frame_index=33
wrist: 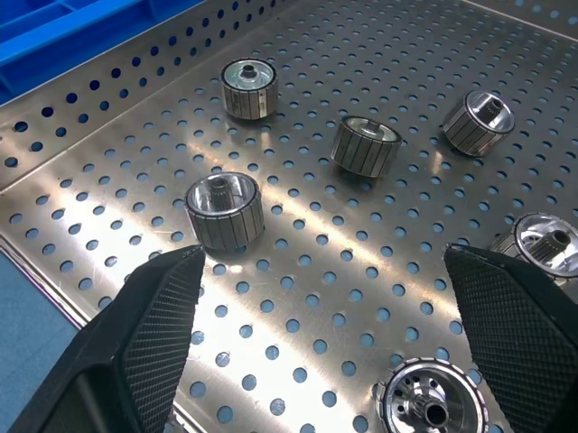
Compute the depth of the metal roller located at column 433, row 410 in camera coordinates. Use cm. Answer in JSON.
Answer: {"answer_cm": 13}
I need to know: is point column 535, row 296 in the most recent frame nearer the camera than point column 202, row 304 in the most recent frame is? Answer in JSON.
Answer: {"answer": true}
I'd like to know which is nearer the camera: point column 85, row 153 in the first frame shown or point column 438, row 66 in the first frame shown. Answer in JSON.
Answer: {"answer": "point column 85, row 153 in the first frame shown"}
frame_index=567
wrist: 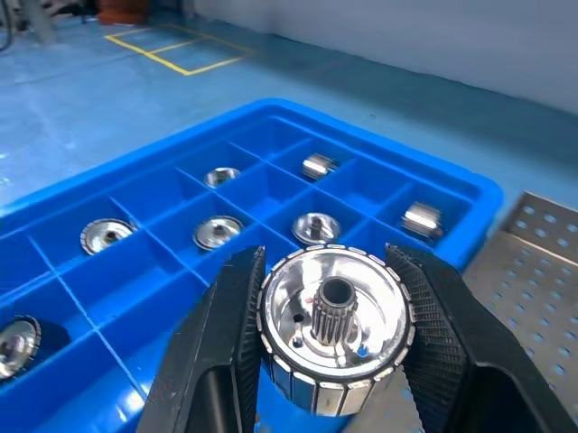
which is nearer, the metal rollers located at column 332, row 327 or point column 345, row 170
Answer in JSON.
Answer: {"answer": "metal rollers located at column 332, row 327"}
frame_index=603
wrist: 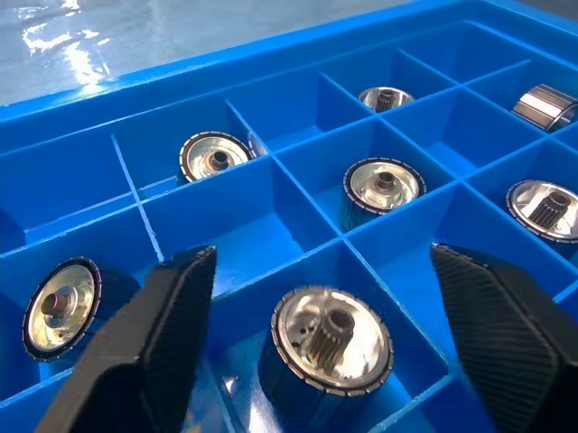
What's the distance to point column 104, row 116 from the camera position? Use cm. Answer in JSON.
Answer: {"answer_cm": 15}
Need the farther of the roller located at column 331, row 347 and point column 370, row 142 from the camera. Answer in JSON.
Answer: {"answer": "point column 370, row 142"}
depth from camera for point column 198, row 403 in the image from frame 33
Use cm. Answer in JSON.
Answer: {"answer_cm": 15}
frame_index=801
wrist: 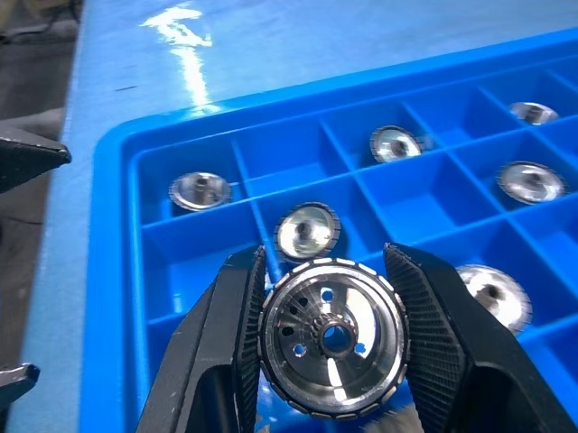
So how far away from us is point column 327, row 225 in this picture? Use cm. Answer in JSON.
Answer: {"answer_cm": 18}
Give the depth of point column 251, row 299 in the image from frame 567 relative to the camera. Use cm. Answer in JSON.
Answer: {"answer_cm": 7}
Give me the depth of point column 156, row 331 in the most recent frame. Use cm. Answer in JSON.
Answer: {"answer_cm": 13}
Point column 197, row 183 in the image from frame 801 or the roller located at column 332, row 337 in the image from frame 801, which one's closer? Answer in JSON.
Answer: {"answer": "roller located at column 332, row 337 in the image from frame 801"}
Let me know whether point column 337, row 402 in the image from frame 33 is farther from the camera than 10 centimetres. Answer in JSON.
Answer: {"answer": true}
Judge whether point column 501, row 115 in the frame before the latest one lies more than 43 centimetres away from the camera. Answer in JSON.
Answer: {"answer": false}
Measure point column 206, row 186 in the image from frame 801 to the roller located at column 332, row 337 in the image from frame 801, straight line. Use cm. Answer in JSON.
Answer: {"answer_cm": 14}
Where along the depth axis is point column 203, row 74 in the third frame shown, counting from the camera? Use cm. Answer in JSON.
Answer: {"answer_cm": 17}
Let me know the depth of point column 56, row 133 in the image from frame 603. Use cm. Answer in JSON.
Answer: {"answer_cm": 15}
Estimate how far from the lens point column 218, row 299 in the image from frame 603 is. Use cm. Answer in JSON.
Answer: {"answer_cm": 11}
